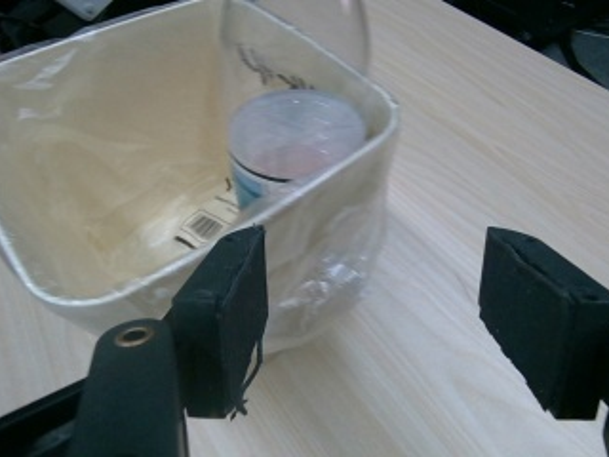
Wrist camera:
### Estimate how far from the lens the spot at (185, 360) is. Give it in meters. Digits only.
0.072

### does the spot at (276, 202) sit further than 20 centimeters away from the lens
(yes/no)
no

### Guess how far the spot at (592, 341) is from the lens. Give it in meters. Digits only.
0.066

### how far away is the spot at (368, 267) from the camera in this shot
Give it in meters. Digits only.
0.199

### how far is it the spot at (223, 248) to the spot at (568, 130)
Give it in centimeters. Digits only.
40.5

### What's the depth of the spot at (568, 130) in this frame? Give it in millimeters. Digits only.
376

